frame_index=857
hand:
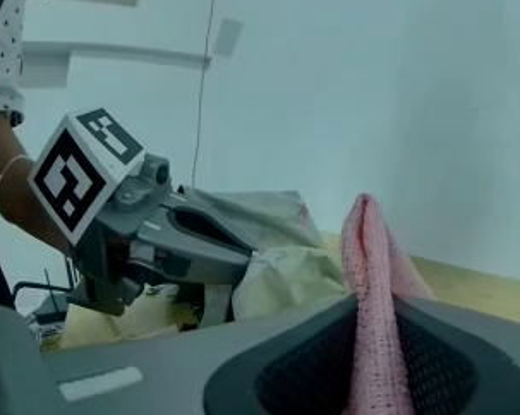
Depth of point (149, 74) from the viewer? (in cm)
120.4 centimetres
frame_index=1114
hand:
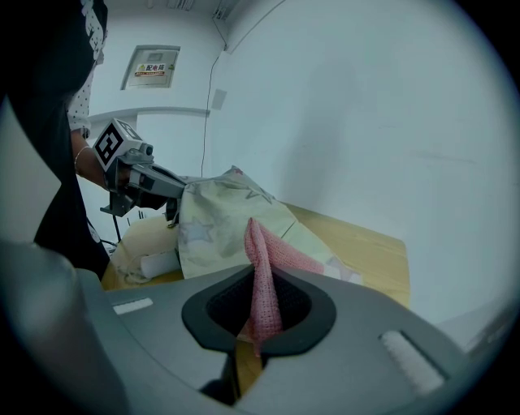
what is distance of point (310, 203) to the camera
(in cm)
46.6 centimetres
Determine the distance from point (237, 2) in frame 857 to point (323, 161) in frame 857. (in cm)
104.7 centimetres
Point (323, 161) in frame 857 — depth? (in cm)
71.7 centimetres
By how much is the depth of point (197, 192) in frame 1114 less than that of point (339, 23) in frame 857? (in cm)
40.3 centimetres
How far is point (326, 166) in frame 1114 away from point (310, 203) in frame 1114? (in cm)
15.5 centimetres
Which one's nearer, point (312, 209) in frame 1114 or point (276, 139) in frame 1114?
Point (312, 209) in frame 1114
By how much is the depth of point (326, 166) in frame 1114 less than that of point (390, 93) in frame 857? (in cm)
8.8 centimetres
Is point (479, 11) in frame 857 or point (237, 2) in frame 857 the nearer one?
Point (479, 11) in frame 857
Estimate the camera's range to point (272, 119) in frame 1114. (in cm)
53.8 centimetres
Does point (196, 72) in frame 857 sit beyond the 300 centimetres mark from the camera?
No
